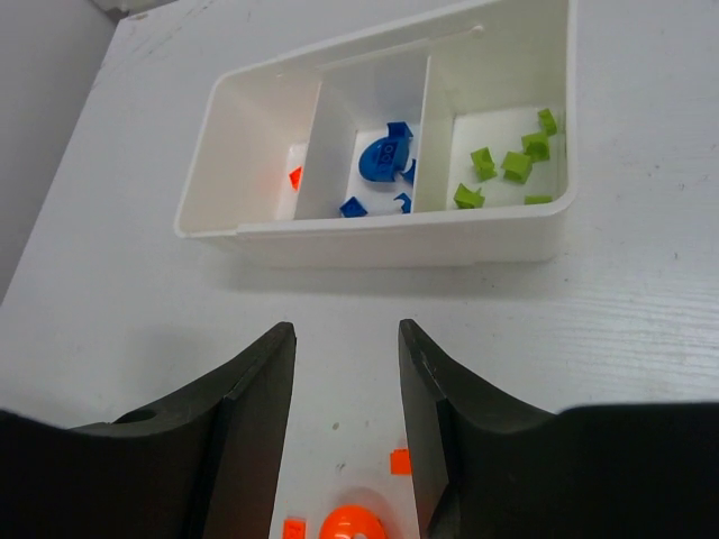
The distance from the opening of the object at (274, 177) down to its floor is 9 cm.
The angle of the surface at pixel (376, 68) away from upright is 2°.
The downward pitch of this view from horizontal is 57°.
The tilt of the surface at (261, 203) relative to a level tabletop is 84°.
